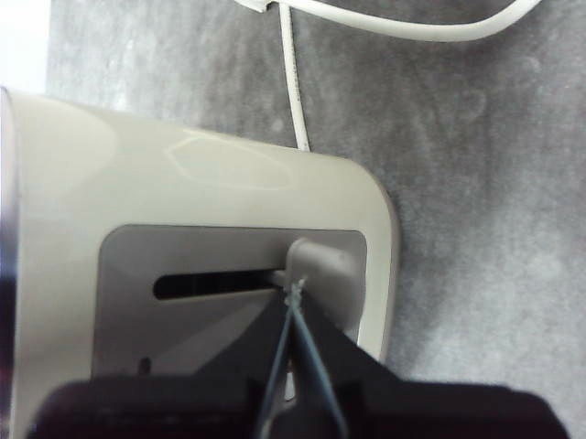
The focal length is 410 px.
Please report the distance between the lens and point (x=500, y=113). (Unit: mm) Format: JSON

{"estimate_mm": 181}

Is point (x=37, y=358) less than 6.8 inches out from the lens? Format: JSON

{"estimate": true}

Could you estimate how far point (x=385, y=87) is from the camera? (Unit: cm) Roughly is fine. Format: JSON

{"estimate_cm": 22}

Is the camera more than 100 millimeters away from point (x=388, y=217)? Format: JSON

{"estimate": true}

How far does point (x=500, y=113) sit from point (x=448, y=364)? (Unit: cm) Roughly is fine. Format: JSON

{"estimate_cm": 12}

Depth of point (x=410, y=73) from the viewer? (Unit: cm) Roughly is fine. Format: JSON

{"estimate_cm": 21}

